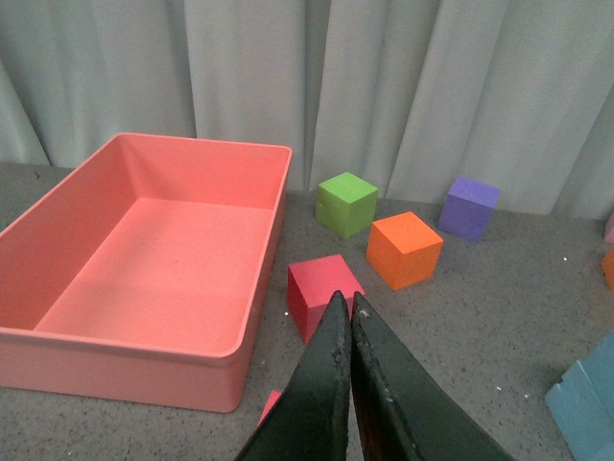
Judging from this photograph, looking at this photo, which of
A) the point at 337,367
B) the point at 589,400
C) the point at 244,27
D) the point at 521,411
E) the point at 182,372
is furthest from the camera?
the point at 244,27

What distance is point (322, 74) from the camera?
534mm

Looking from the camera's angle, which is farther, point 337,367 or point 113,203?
point 113,203

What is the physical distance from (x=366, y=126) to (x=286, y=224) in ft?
0.601

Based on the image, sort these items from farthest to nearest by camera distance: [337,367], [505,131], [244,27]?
1. [505,131]
2. [244,27]
3. [337,367]

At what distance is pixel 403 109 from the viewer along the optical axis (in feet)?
1.785

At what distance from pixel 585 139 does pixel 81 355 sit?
677mm

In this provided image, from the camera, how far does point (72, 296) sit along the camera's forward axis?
419mm

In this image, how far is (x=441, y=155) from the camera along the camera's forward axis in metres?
0.557

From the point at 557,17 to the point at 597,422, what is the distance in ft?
1.445

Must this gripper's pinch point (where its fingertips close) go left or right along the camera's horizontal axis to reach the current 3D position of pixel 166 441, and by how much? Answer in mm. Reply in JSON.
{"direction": "left", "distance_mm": 123}

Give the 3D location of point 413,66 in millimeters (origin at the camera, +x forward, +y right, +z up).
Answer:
(511, 143, 227)

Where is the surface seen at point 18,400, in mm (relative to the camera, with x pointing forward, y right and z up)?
(327, -248, -141)

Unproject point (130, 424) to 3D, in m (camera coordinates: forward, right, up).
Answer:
(0.316, -0.146, -0.156)

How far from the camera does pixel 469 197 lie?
52.0 cm

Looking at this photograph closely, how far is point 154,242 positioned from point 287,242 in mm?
175

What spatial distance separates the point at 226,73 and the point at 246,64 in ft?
0.100

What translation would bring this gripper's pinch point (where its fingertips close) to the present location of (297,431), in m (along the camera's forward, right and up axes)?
(-0.044, -0.012, -0.011)

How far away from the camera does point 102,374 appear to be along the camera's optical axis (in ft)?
0.959

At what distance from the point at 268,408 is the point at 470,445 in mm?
242

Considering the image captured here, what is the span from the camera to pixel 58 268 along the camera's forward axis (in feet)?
1.351

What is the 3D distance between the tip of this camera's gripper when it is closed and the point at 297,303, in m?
0.286

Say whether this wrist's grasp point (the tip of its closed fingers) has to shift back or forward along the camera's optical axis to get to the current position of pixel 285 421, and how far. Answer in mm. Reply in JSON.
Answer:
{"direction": "back", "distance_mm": 42}

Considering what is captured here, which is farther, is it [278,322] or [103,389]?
[278,322]

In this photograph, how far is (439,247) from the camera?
44.8cm

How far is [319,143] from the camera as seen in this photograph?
56.8 centimetres

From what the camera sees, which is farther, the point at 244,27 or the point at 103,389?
the point at 244,27
